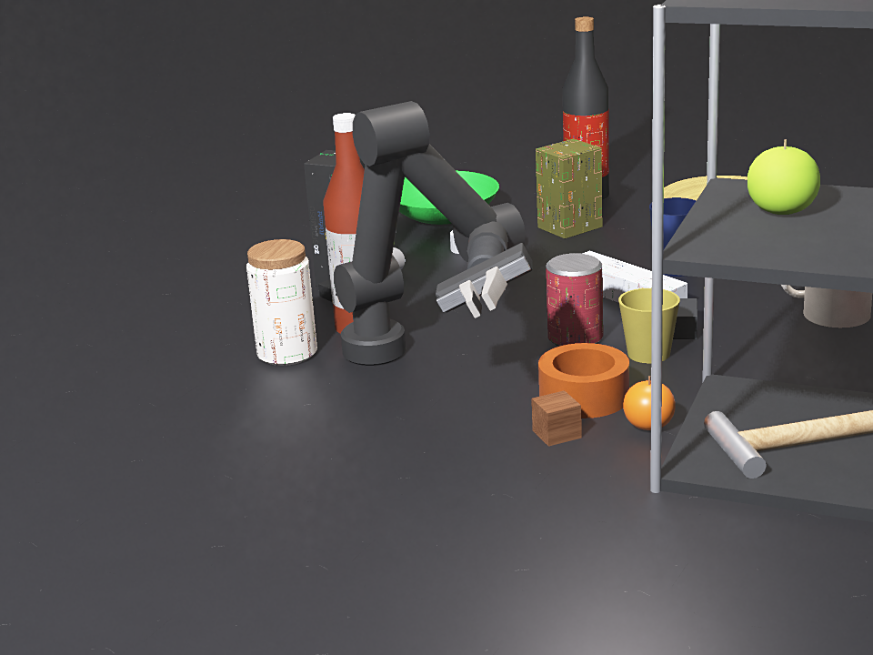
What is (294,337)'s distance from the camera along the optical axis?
6.209 ft

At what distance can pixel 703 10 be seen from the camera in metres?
1.341

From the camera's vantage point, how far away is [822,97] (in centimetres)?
292.3

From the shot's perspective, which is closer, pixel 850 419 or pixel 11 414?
pixel 850 419

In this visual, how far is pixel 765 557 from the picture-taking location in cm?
144.2

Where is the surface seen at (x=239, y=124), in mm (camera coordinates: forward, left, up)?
(2988, 408, 421)

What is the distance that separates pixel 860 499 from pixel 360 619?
21.16 inches

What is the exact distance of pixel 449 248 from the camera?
89.32 inches

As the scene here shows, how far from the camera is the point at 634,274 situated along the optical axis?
2025 millimetres

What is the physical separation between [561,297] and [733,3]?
1.979 ft

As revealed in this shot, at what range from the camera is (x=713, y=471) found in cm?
157.0

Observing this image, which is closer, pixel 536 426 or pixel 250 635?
pixel 250 635

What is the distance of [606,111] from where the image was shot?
2385 millimetres

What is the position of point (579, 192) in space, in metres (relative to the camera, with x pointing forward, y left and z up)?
(2.266, -0.225, 0.212)

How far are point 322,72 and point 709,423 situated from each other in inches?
76.50

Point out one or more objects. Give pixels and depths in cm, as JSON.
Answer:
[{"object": "hammer", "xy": [780, 437], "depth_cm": 159.3}, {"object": "jar", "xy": [281, 302], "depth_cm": 186.9}]

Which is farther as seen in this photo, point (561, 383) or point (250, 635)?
point (561, 383)

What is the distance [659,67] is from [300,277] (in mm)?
657
